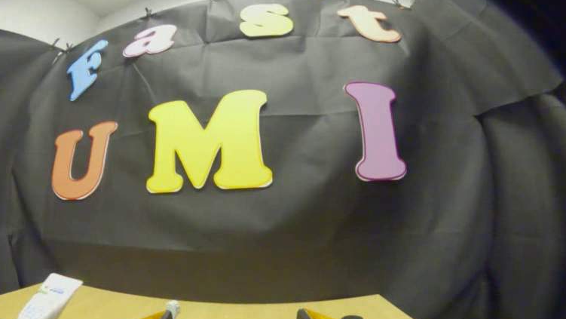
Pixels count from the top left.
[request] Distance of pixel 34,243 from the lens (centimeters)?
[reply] About 43.4 centimeters.
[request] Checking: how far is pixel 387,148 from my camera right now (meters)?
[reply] About 0.593 meters.
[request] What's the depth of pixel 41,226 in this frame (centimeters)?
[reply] About 49.9 centimeters.
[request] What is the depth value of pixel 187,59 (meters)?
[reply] About 0.757 meters.
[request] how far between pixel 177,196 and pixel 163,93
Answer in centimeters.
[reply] About 40.0 centimeters.
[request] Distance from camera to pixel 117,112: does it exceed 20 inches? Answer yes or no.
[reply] Yes.
